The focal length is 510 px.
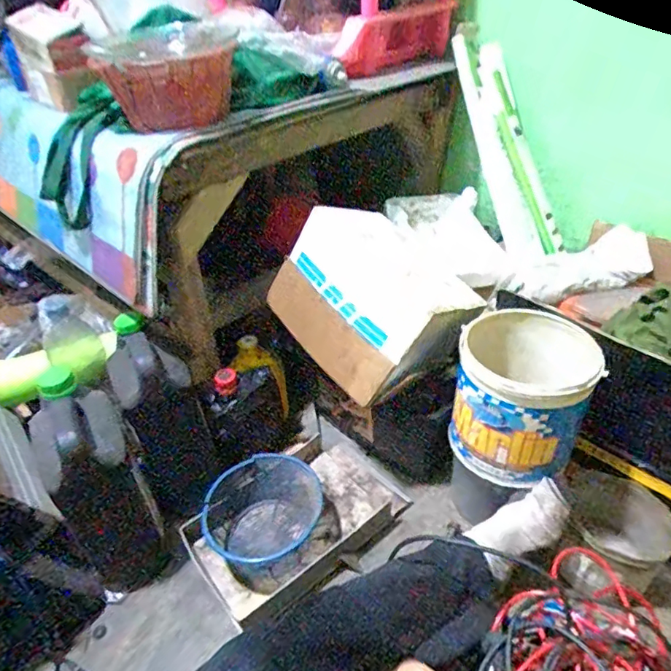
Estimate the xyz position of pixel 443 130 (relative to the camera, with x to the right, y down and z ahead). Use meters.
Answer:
(0.227, -0.428, 1.059)

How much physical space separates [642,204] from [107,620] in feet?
3.807

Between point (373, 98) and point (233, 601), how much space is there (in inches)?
34.03

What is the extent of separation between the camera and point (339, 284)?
76.9cm

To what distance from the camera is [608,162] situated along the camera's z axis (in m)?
0.955

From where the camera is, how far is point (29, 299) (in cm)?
134.7

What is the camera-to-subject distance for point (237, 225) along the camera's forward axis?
0.805 meters

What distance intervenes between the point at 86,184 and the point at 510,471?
738 millimetres

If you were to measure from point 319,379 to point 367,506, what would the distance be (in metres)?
0.276

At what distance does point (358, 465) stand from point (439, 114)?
715 millimetres

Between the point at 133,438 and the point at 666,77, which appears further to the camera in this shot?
the point at 666,77

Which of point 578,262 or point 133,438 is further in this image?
point 578,262

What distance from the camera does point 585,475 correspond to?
0.744m

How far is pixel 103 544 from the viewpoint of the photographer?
2.617ft

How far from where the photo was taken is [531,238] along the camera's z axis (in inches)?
39.09

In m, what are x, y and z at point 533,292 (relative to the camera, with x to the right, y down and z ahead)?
(0.355, -0.078, 0.908)

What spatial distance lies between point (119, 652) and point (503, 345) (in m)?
0.730

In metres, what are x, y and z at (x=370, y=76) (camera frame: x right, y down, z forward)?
(0.061, -0.444, 0.866)

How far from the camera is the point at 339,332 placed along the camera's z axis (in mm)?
770

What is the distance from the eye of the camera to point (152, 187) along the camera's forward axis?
0.657 m

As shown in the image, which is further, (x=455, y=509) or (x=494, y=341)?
(x=455, y=509)
